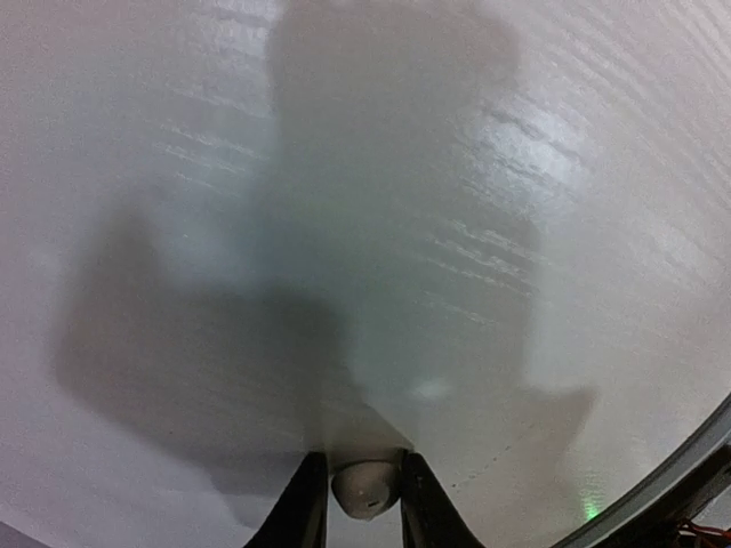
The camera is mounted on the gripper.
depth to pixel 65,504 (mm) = 120
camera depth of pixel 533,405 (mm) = 89
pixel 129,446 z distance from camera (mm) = 92
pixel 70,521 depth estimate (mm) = 132
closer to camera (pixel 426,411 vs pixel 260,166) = pixel 260,166
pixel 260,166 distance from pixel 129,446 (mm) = 93
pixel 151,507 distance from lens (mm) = 113
